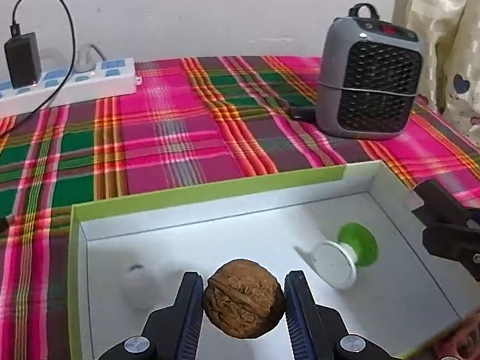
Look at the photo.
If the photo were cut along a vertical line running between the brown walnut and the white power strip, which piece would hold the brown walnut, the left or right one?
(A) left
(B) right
B
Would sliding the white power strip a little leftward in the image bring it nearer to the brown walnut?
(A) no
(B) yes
A
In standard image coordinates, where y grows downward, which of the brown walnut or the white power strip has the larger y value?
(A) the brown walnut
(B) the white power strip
A
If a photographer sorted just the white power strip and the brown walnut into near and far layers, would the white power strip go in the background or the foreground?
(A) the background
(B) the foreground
A
